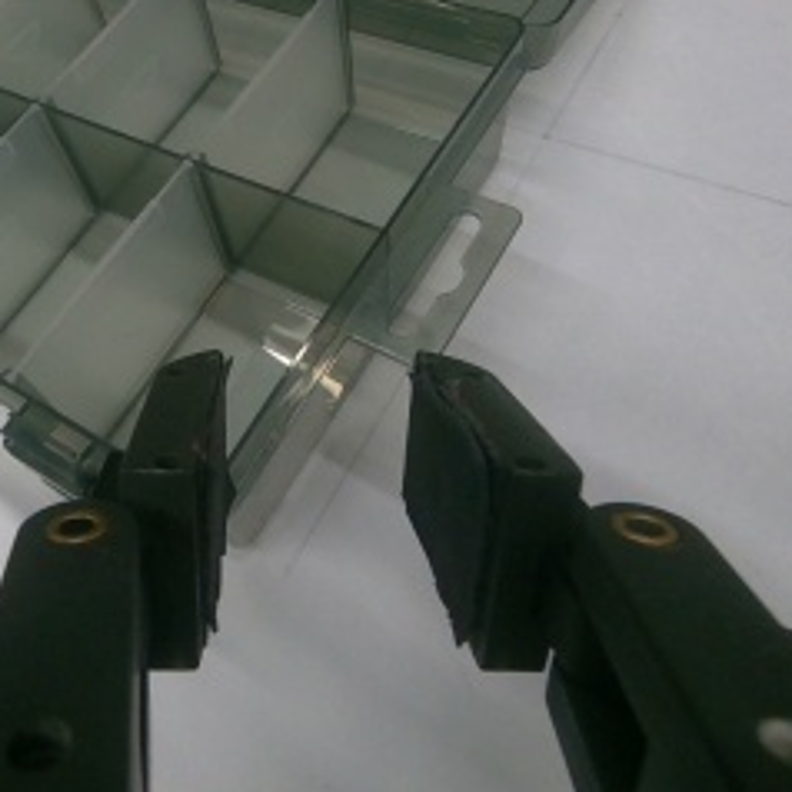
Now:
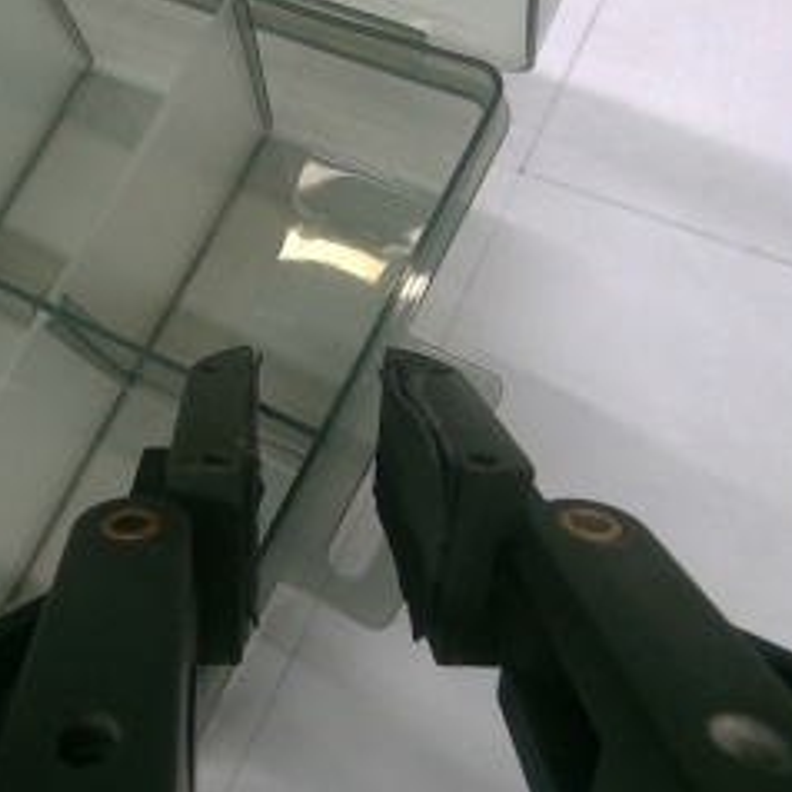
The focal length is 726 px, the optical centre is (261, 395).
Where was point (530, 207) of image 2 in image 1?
[553, 162]
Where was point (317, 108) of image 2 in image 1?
[389, 95]
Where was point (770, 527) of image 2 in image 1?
[752, 384]
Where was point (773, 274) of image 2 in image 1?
[749, 206]
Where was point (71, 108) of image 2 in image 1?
[200, 96]
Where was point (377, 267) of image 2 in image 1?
hidden
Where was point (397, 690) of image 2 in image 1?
hidden
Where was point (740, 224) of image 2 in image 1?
[721, 173]
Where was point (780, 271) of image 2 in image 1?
[755, 204]
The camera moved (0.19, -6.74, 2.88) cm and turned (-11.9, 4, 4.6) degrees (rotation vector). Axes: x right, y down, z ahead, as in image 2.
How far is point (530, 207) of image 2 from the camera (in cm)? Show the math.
In image 1: (553, 162)
Lens distortion: small
Without the rotation = (553, 162) rotated by (11.9, -4, -4.6) degrees = (494, -33)
Shift in y = -33 - 207 = -240 px
Pixels from centre = -33 - 395 = -428 px
Depth = (focal length × move down - pixels from centre × move ahead) / shift = (726 × (-6.74) - (-428) × 2.88) / (-240) = (-4893.24 - (-1232.64)) / (-240) = -3660.6 / (-240) = 15.3 cm
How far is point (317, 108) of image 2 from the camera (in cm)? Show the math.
In image 1: (389, 95)
Lens distortion: small
Without the rotation = (389, 95) rotated by (11.9, -4, -4.6) degrees = (316, -106)
Shift in y = -106 - 108 = -214 px
Pixels from centre = -106 - 395 = -501 px
Depth = (focal length × move down - pixels from centre × move ahead) / shift = (726 × (-6.74) - (-501) × 2.88) / (-214) = (-4893.24 - (-1442.88)) / (-214) = -3450.36 / (-214) = 16.1 cm
